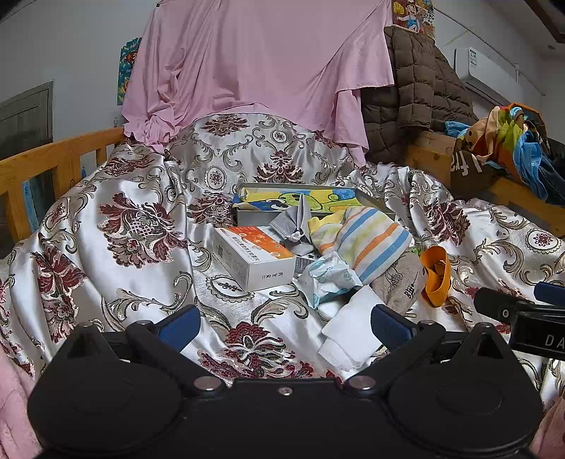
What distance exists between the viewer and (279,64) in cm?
105.8

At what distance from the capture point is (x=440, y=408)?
44 millimetres

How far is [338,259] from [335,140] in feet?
2.51

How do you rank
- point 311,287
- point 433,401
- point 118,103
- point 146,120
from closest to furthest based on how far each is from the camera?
point 433,401
point 311,287
point 146,120
point 118,103

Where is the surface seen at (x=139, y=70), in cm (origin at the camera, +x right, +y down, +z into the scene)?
(-70.1, -82.9, 91.6)

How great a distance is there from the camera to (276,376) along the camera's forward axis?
0.21 meters

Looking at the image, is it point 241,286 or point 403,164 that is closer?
point 241,286

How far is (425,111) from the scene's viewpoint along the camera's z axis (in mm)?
760

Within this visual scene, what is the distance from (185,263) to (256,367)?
0.553 ft

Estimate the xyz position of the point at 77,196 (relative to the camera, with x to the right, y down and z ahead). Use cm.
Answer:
(-32.7, -7.4, 31.5)

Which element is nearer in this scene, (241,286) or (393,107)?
(241,286)

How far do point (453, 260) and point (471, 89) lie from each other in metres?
1.72

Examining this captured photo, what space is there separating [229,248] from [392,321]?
0.29 meters

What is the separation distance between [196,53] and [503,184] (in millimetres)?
1312

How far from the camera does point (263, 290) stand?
356mm

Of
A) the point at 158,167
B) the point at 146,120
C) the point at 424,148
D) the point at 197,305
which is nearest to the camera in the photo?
the point at 197,305

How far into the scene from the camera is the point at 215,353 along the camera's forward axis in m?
0.23

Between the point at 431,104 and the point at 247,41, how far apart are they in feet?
2.85

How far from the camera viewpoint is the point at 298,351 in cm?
24.6

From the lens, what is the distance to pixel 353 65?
0.89 m

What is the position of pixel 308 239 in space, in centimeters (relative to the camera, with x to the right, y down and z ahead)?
(3.8, -0.7, 43.5)

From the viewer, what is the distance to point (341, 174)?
2.902ft

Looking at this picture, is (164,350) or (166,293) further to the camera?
(166,293)
